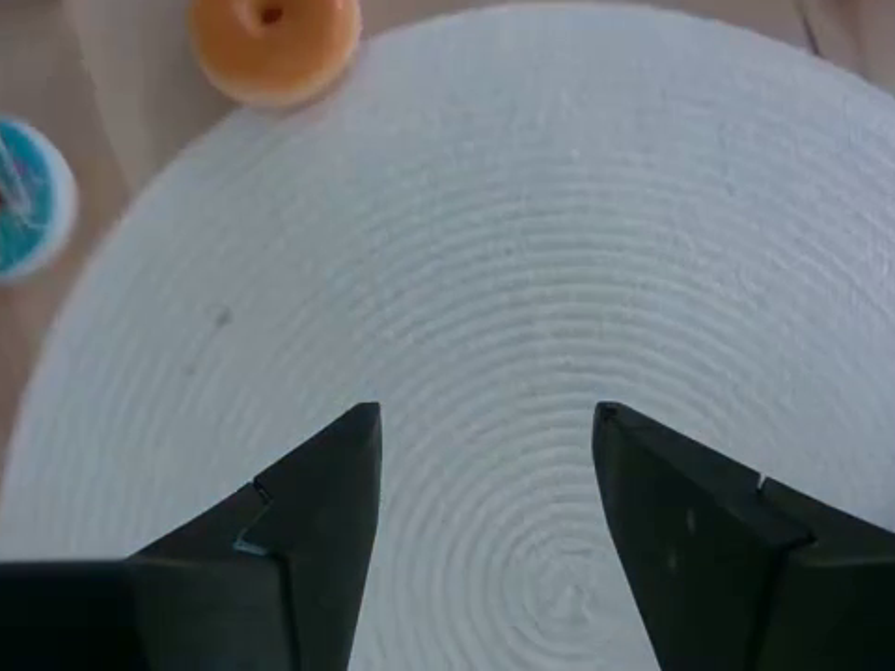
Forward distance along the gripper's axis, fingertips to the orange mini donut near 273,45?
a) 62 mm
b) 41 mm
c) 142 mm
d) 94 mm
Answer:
d
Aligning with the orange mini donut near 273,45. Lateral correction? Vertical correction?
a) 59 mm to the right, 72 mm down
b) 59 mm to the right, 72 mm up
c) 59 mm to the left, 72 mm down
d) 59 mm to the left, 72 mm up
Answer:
d
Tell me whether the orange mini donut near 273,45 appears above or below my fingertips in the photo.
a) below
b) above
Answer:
b
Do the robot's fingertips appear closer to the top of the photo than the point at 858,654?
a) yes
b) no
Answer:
a
